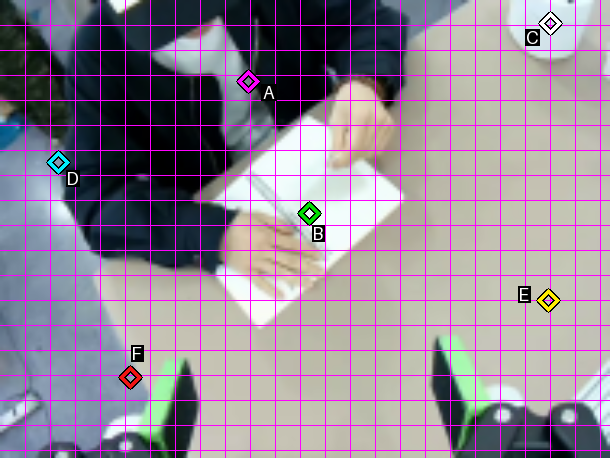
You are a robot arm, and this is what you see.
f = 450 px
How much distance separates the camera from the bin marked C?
59.2 cm
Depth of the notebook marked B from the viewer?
65.1 cm
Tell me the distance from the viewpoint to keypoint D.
195.5 cm
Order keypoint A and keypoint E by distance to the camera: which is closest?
Keypoint E
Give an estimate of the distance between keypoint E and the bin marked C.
43.4 cm
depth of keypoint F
151.9 cm
